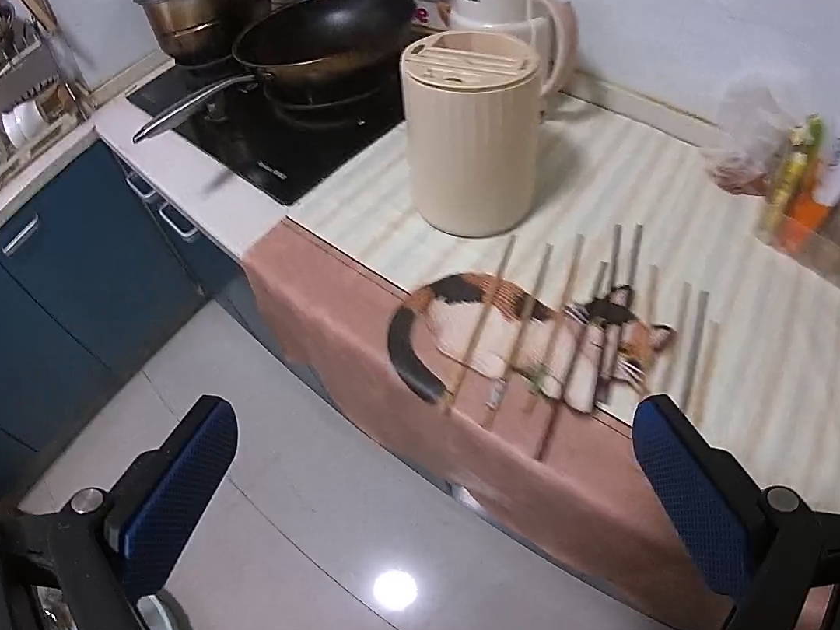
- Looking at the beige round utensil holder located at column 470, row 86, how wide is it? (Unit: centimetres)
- Approximately 13.9 cm
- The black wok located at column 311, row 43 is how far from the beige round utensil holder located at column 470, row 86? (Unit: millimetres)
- Approximately 526 mm
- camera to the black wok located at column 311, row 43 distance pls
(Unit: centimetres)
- Approximately 80.2 cm
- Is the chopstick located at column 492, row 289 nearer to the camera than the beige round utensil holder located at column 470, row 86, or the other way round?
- The beige round utensil holder
